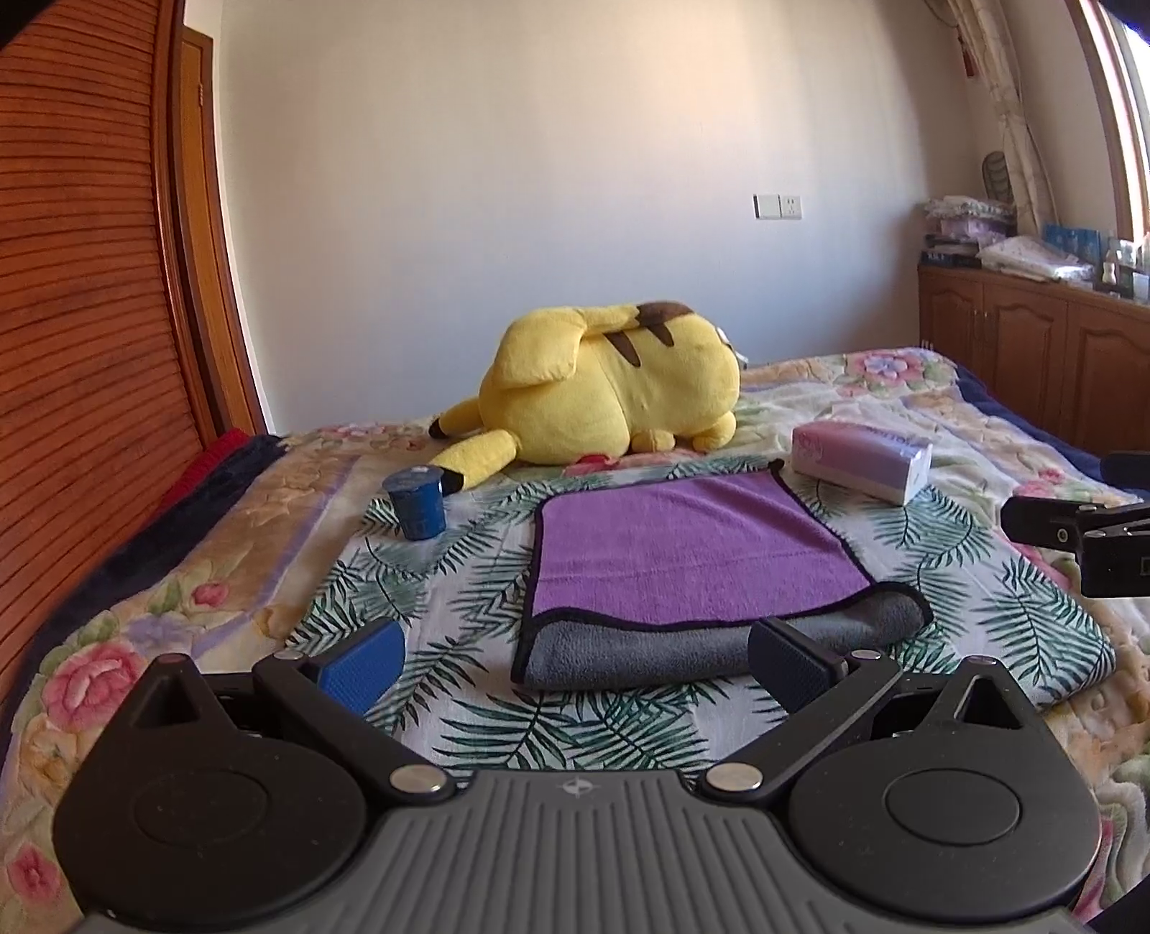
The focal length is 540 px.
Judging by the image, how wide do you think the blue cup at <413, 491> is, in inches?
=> around 2.1 in
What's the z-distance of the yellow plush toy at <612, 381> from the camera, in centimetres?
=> around 74.2 cm
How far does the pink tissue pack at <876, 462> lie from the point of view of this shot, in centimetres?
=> around 51.3 cm
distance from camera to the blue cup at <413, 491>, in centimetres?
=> around 53.7 cm
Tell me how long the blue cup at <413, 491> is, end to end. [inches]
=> around 3.2 in
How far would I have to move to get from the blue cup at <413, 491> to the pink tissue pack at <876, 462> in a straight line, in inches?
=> around 19.4 in
